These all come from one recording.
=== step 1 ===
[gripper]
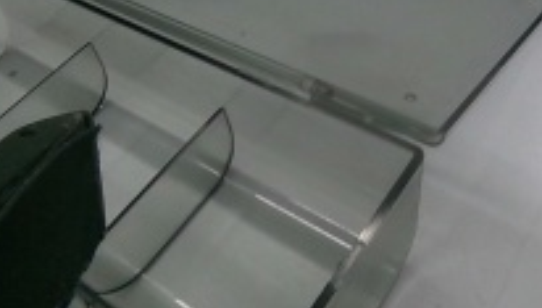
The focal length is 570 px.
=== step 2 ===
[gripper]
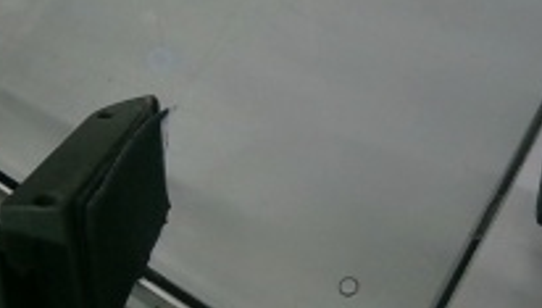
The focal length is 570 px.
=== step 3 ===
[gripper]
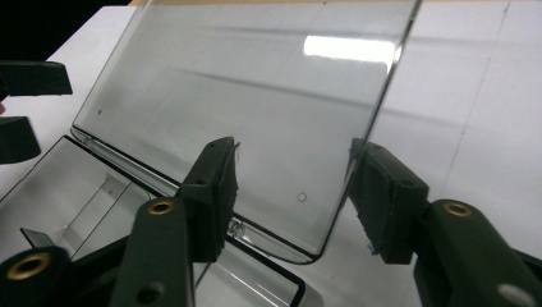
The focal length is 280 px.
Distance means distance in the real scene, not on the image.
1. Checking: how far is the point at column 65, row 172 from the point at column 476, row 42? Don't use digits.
Three hundred nine millimetres
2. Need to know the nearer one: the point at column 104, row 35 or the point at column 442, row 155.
The point at column 442, row 155
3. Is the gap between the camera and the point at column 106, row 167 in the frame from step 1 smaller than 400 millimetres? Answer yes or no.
Yes
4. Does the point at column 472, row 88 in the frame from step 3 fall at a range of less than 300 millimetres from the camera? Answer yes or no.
Yes
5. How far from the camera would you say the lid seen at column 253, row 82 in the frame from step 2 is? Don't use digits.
One hundred fifty-six millimetres
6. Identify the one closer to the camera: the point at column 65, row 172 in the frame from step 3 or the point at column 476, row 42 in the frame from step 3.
The point at column 476, row 42 in the frame from step 3
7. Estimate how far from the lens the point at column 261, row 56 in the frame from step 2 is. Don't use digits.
One hundred fifty-nine millimetres
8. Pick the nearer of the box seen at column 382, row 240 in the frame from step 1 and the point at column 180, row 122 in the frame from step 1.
The box seen at column 382, row 240 in the frame from step 1
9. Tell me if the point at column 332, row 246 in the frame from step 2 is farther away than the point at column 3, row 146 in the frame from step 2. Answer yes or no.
No
